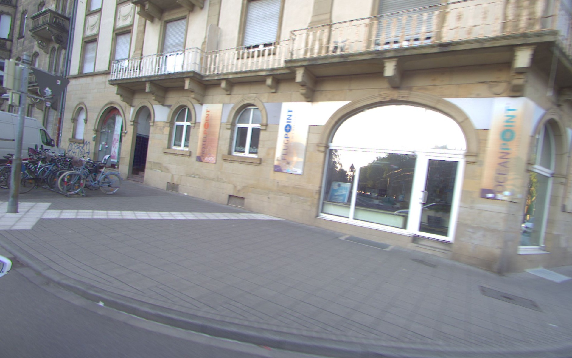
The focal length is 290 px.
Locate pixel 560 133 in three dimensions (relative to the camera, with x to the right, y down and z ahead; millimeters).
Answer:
(7428, -1402, 7983)

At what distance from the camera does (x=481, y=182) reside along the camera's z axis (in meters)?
6.76

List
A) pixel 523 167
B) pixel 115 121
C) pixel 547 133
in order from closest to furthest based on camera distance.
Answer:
pixel 523 167 < pixel 547 133 < pixel 115 121

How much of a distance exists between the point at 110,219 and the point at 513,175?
9021 mm

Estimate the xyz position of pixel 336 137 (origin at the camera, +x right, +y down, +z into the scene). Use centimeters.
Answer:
(148, -143, 891)

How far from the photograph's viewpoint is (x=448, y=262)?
677 centimetres

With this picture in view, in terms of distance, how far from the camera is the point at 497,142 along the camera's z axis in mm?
6596

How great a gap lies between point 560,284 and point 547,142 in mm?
3839

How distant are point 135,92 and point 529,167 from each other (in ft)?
51.3

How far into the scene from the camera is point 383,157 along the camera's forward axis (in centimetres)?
1340

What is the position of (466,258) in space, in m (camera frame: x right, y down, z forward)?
(4.17, 1.60, 6.82)

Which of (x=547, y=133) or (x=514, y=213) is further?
(x=547, y=133)

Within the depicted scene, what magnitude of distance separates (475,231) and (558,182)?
3.81m

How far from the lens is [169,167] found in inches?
498

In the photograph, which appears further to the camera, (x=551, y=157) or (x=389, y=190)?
(x=389, y=190)

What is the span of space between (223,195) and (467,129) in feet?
26.0

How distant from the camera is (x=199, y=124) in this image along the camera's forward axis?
11.9m

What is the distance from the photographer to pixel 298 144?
9312 mm

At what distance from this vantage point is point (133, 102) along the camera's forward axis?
47.3 feet

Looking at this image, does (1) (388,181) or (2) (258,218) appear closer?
(2) (258,218)

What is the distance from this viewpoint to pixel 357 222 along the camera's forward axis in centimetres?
846

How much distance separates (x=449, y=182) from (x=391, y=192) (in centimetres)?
586

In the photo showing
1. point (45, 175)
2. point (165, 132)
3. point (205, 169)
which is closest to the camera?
point (45, 175)
